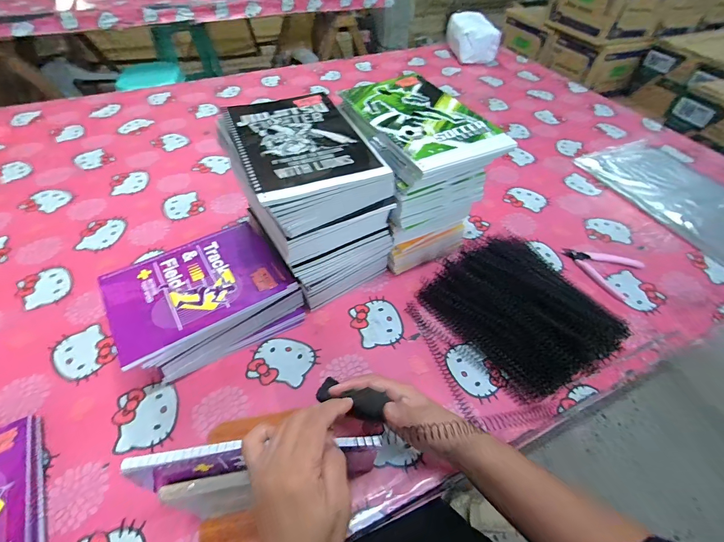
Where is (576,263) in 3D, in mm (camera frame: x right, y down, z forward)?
(373, -14, 605)

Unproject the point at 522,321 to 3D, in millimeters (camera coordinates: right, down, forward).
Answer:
(216, 68, 468)

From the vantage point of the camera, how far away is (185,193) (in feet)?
2.313

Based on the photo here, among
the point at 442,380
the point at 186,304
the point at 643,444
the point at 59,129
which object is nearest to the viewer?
the point at 186,304

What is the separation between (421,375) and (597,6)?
7.394 ft

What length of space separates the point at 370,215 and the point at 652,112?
97.82 inches

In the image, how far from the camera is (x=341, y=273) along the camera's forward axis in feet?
1.691

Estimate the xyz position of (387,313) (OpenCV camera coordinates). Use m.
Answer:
(0.039, 0.066, 0.534)

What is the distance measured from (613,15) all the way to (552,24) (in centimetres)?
49.2

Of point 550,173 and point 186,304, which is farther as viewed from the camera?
point 550,173

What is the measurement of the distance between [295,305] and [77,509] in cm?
32.0

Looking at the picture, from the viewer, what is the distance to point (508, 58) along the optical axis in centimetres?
121.8

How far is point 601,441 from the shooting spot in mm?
1239

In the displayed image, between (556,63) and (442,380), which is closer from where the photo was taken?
(442,380)

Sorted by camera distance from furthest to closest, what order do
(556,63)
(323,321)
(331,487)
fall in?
1. (556,63)
2. (323,321)
3. (331,487)

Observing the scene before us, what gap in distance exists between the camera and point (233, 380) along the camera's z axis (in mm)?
461

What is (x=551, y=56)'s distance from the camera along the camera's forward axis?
212.3 cm

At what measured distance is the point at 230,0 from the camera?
171.1 cm

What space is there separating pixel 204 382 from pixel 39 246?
425 millimetres

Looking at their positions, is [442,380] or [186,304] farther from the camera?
[442,380]

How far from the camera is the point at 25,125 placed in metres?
0.881

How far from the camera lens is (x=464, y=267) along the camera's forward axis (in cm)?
52.1

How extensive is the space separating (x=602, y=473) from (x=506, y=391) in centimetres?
109.5
